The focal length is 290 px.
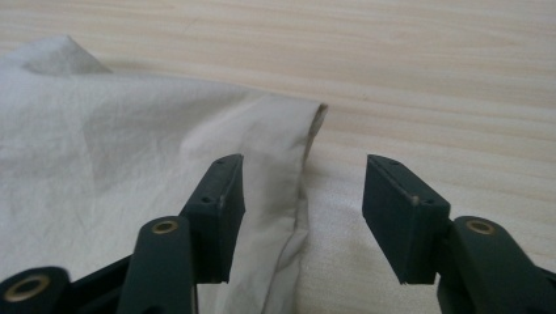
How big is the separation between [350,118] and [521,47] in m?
0.106

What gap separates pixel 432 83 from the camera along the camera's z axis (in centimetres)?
15.7

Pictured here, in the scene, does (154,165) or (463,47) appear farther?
(463,47)

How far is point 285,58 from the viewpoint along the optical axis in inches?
6.98

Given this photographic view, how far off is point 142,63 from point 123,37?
33mm

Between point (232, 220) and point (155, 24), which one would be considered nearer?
point (232, 220)

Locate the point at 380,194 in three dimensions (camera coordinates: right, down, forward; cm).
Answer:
(3.2, 1.1, 8.7)

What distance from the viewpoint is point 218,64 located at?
0.598 feet

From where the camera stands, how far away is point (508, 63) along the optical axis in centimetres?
15.7

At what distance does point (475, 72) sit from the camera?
0.514ft

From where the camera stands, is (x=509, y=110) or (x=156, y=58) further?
(x=156, y=58)

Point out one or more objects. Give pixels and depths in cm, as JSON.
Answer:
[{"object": "cloth", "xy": [131, 157], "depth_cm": 12.6}]

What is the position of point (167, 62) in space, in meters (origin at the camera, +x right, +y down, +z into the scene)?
(-0.073, -0.063, 0.188)

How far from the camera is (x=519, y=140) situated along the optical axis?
0.454 feet

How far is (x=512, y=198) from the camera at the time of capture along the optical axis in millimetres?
128

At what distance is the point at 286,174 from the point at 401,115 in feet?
0.247

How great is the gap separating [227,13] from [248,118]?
0.109 m

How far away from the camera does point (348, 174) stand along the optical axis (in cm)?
14.3
